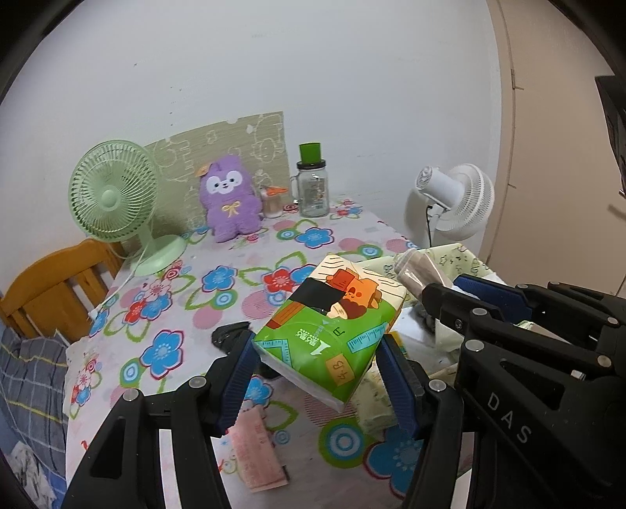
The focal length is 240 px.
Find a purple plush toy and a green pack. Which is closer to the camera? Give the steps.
Purple plush toy: at (229, 200), depth: about 52.0 cm
Green pack: at (322, 338), depth: about 10.7 cm
Compare the depths: 10.7 < 52.0
Answer: green pack
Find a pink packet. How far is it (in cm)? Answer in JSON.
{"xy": [261, 472], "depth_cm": 16.5}
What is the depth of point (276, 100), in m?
0.521
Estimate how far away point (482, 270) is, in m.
0.240
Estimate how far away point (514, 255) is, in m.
0.917
